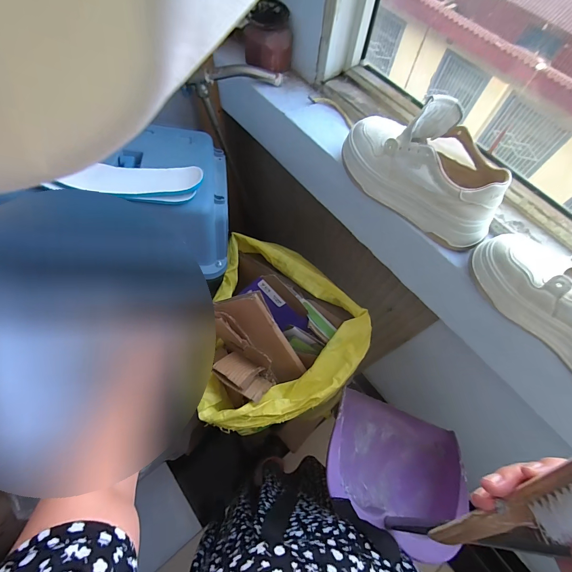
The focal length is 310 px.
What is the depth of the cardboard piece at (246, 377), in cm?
58.5
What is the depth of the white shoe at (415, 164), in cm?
43.6
